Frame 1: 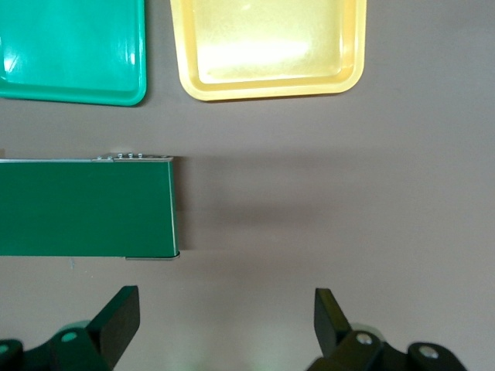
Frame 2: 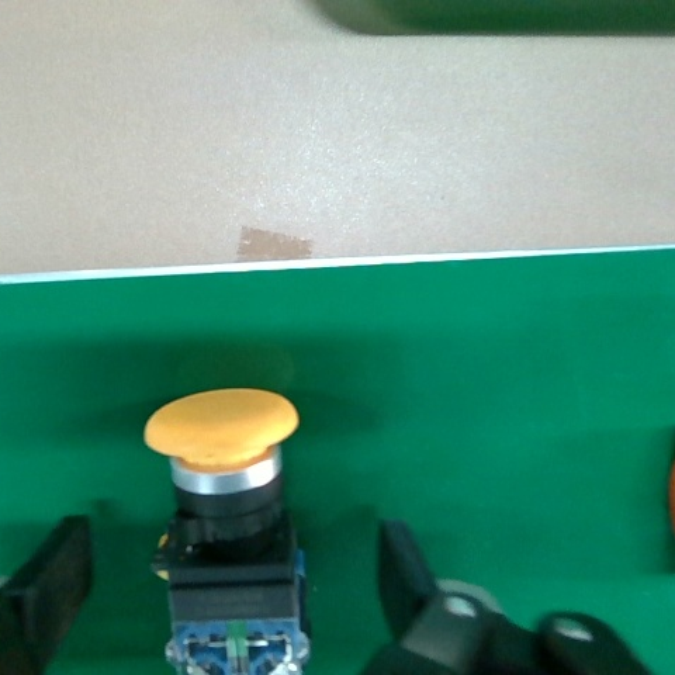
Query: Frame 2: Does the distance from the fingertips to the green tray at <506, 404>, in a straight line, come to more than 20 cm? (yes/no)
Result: No
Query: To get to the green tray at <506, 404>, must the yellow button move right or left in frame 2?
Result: Right
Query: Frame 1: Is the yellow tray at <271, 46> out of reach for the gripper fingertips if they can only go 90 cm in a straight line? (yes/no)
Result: No
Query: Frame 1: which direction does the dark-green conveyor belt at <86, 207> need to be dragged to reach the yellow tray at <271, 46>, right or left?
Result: Right
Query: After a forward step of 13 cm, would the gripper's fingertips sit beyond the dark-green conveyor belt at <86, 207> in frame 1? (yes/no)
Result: No
